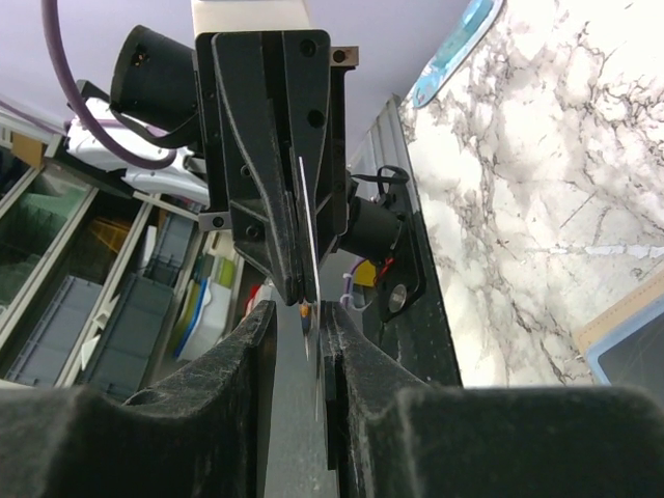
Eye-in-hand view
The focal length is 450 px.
### Work out how far pixel 488,192 is from the camera's viewpoint. [mm] No need to be exact.
400

### Please tell me whether pixel 643,42 or pixel 64,206 is farther from the camera.
pixel 64,206

### Is pixel 176,352 more in the foreground than pixel 638,40?
No

